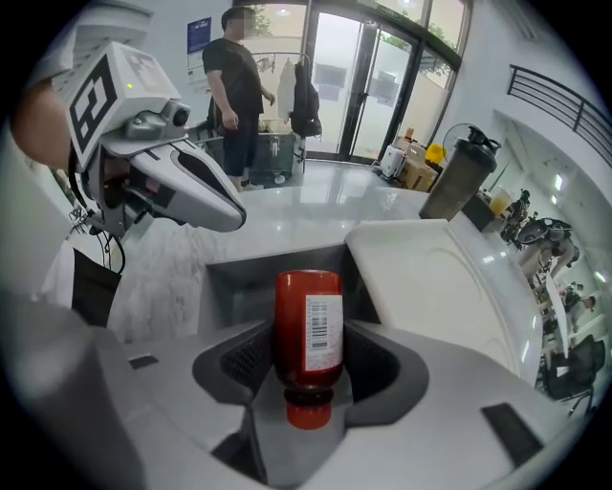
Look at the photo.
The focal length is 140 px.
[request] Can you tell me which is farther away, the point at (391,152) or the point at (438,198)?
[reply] point at (391,152)
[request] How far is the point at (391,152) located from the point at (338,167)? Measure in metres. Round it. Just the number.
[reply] 0.9
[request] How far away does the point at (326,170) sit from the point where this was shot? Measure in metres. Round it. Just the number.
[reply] 2.1
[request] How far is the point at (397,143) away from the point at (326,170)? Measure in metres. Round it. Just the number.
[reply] 1.3
